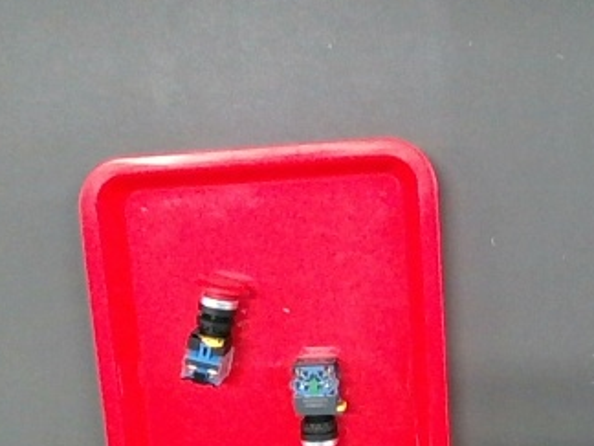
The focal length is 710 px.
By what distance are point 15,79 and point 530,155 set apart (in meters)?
0.399

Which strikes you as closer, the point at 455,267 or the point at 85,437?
the point at 455,267

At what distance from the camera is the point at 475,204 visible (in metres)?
0.530

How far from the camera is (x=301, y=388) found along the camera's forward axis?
1.728ft

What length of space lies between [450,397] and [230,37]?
1.056 feet

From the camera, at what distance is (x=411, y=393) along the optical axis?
544 millimetres

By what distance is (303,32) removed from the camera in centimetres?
54.3

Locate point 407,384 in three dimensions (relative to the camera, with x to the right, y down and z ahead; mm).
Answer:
(87, 126, 544)

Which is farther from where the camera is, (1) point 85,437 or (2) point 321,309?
(1) point 85,437

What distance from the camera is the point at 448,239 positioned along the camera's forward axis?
53.4 centimetres

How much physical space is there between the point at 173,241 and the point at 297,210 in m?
0.101

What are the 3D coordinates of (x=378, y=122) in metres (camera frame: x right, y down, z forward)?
(0.062, -0.075, 0.538)

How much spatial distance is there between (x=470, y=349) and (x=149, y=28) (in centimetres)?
34.5

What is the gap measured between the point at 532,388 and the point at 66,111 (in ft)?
1.378

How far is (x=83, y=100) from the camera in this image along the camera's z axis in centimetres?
57.0

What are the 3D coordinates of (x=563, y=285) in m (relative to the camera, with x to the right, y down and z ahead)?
(0.202, 0.047, 0.523)

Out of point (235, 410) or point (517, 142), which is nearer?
point (517, 142)

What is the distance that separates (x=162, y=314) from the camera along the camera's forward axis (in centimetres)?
57.0

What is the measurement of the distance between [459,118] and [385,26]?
0.282 feet

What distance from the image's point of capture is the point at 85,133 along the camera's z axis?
1.874 feet

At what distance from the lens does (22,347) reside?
0.589 meters
